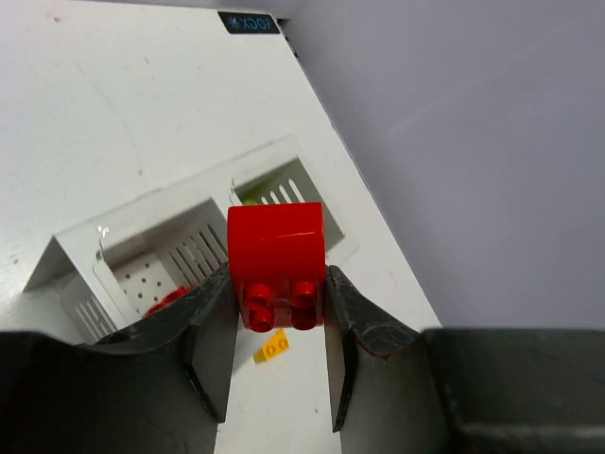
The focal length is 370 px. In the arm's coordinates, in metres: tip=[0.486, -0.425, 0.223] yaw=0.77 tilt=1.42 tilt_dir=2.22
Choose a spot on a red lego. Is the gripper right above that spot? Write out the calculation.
Red lego: at (276, 240)
Where the gripper would land: (282, 272)
Offset right in the picture ≈ -0.018 m
Offset up in the picture ≈ 0.000 m
Picture right, in the arm's axes = (cos(yaw), sin(yaw)) = (cos(0.77), sin(0.77)) = (0.718, 0.696)
Picture up, in the arm's axes = (-sin(yaw), cos(yaw)) = (-0.696, 0.718)
Move = offset right · picture right + offset up · picture up = -0.018 · (0.718, 0.696) + 0.000 · (-0.696, 0.718) = (-0.013, -0.013) m
Target = tip + move = (0.486, -0.425) + (-0.013, -0.013) = (0.473, -0.438) m
Length of the move = √((-0.013)² + (-0.013)²) = 0.018 m
Lined up (within 0.02 m)? 0.018 < 0.02, so yes
